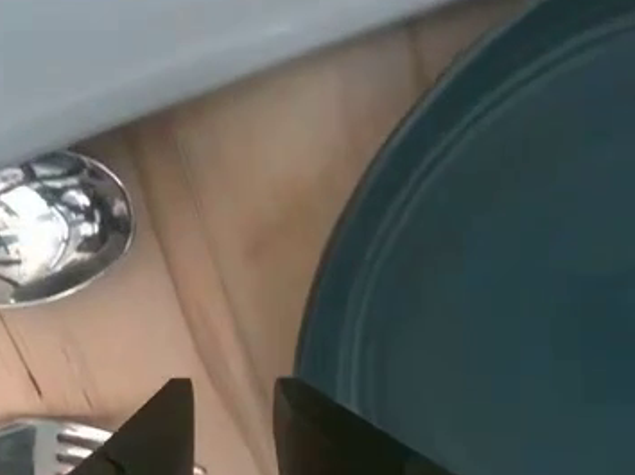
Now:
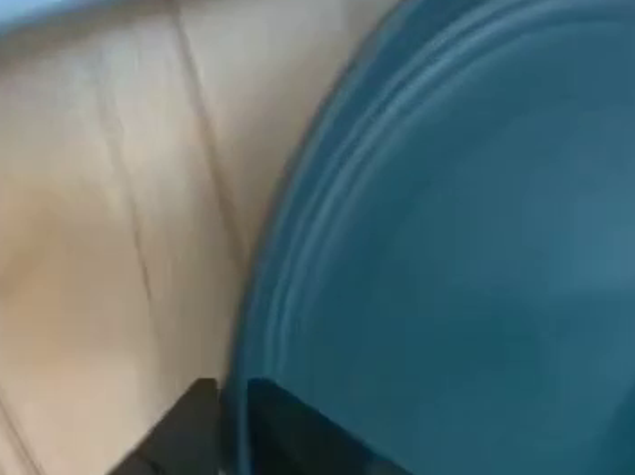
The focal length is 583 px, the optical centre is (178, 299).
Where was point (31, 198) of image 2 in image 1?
[281, 185]
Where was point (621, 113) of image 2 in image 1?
out of view
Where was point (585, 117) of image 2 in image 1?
out of view
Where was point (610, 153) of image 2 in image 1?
out of view
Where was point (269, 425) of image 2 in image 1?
on the gripper
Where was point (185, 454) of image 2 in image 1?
on the gripper
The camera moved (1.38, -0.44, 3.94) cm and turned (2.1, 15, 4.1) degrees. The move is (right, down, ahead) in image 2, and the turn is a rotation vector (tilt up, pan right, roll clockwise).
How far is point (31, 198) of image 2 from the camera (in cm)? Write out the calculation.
In image 1: (281, 185)
Lens distortion: small
Corrected for the turn = (281, 185) rotated by (-2.1, -15, -4.1) degrees = (120, 207)
Parallax in x = 120 - 31 = 89 px
Pixels from centre = 120 - 178 = -58 px
Depth = (focal length * move right - pixels from centre * move ahead) / parallax = (583 * 1.38 - (-58) * 3.94) / 89 = (804.54 - (-228.52)) / 89 = 1033.06 / 89 = 11.6 cm
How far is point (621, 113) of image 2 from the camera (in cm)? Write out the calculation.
In image 1: out of view, so can't triangulate
Estimated depth: about 13.4 cm
